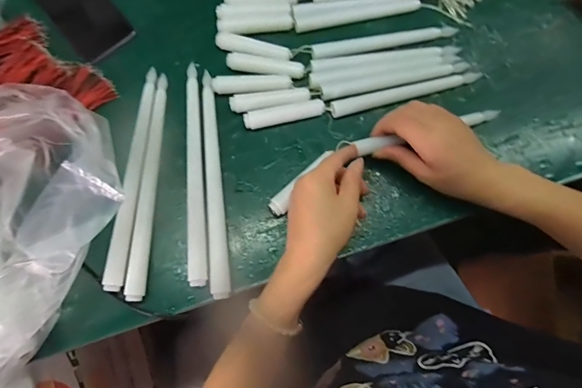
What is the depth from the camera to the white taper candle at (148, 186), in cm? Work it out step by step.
Edge pixels: (165, 76), (132, 301)
Real size across the view ≈ 25.0 cm
Size in the image = √((165 - 132)² + (301 - 76)²) = 227 px
Focal length ≈ 370 px
Depth = focal length · real size / size in the image = 370 · 25.0 / 227 = 40.7 cm
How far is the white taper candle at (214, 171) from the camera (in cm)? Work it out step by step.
Edge pixels: (209, 75), (221, 299)
Real size across the view ≈ 24.3 cm
Size in the image = √((221 - 209)² + (299 - 75)²) = 224 px
Depth = focal length · real size / size in the image = 370 · 24.3 / 224 = 40.1 cm
